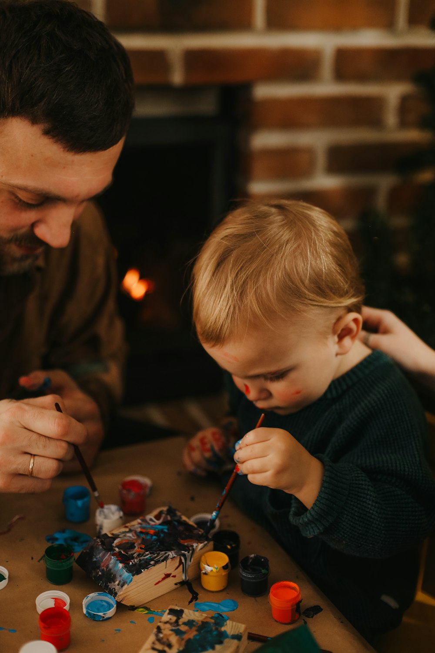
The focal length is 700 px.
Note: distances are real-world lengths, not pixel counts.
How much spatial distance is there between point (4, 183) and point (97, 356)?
1.80 feet

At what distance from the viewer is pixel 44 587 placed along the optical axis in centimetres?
89

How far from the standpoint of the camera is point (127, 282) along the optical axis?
2.02 meters

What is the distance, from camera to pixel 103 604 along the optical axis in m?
0.84

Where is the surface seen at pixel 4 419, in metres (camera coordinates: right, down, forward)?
(-0.29, 0.13, 0.96)

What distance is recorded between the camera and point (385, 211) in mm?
1984

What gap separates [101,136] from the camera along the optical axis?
1.08 meters

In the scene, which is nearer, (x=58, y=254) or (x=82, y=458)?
(x=82, y=458)

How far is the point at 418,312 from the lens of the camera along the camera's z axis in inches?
61.2

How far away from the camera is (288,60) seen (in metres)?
1.74

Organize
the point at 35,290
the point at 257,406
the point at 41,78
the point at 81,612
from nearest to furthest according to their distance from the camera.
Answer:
the point at 81,612
the point at 41,78
the point at 257,406
the point at 35,290

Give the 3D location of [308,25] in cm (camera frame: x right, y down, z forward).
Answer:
(22, -74, 172)

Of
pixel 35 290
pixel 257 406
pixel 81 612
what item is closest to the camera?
pixel 81 612

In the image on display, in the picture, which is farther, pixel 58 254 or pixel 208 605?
pixel 58 254

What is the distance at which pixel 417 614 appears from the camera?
1072 mm

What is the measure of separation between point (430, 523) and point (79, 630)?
498 mm

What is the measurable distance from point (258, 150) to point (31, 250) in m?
0.80

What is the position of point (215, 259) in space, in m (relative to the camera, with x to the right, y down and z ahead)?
(0.00, -0.10, 1.03)

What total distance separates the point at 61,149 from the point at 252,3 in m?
0.84

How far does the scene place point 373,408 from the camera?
1.04 metres

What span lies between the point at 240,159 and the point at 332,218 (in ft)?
2.74

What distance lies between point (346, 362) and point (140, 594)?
0.48 meters
